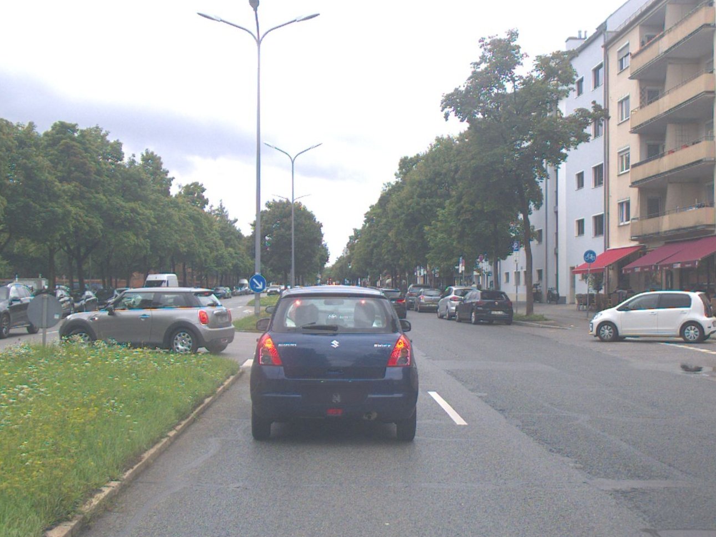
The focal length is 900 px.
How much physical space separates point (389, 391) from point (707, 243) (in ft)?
105

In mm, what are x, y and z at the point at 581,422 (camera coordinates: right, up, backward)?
(2596, -1699, -10365)

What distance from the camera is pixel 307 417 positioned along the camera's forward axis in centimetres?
914

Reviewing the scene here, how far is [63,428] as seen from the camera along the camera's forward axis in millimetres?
7674

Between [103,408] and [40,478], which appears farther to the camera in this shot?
[103,408]

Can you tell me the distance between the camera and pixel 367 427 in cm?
871

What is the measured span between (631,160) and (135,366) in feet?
134

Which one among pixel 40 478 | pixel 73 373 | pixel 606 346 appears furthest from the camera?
pixel 606 346

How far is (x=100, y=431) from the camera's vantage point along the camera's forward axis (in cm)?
730

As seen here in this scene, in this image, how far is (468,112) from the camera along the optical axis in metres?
37.8

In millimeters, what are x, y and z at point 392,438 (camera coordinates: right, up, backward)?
(338, -1589, -8791)

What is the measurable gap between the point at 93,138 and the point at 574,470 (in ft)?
192

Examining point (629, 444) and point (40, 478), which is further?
point (629, 444)

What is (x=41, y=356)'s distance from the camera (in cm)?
1478

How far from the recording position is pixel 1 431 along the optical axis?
7.81m

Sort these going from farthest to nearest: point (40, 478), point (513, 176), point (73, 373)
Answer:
point (513, 176), point (73, 373), point (40, 478)

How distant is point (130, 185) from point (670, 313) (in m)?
44.3

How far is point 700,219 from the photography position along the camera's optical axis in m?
39.0

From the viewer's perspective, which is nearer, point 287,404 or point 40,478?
point 40,478

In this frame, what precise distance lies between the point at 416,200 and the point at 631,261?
19.0m

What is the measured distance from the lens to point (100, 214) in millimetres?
56468

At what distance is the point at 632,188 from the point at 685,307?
24095 millimetres

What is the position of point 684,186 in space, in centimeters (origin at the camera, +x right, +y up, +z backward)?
(1568, 376, -4304)
